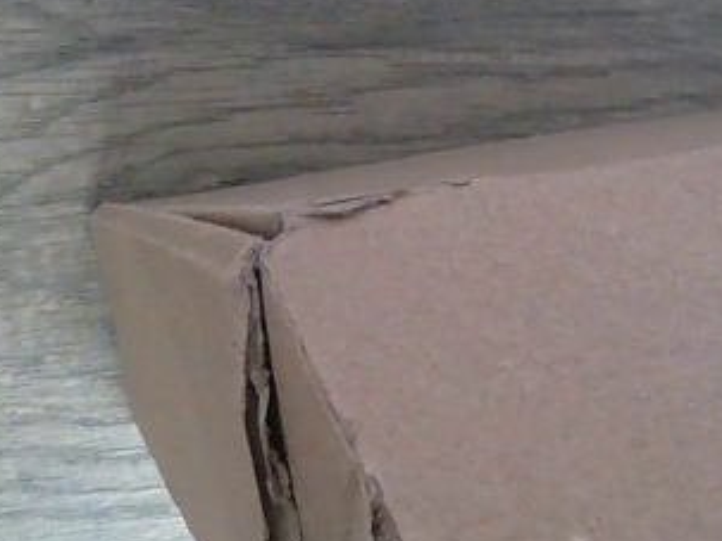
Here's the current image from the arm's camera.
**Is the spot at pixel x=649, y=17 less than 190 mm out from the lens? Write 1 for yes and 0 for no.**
0

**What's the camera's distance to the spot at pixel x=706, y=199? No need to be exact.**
around 123 mm

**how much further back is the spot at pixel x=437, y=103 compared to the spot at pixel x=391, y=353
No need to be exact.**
around 200 mm

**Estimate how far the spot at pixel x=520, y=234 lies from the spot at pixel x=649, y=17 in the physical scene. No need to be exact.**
around 233 mm

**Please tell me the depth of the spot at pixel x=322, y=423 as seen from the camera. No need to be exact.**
around 87 mm

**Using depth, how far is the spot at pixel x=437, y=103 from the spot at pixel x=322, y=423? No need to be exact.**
around 217 mm

